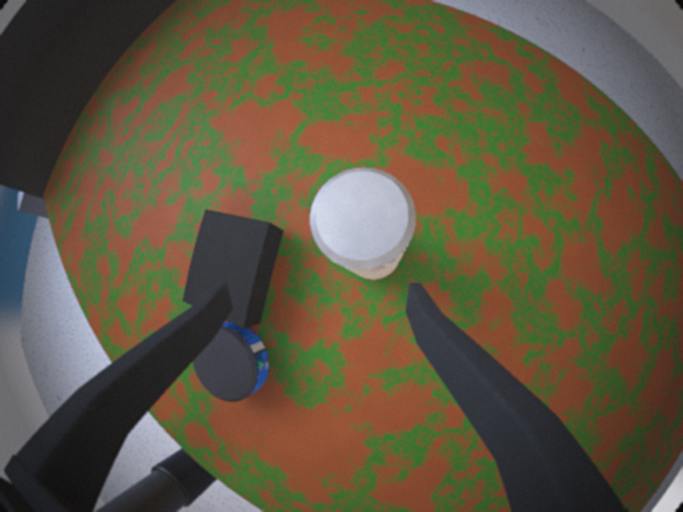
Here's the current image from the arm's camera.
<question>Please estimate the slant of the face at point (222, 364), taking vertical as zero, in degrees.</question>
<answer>90</answer>
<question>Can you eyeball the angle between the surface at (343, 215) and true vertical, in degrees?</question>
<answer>90</answer>
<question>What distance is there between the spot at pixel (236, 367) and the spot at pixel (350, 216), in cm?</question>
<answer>19.6</answer>
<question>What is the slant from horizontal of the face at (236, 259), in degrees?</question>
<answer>0</answer>
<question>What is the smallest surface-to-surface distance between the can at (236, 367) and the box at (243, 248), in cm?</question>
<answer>0.6</answer>
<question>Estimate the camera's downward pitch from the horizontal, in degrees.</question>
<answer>78</answer>
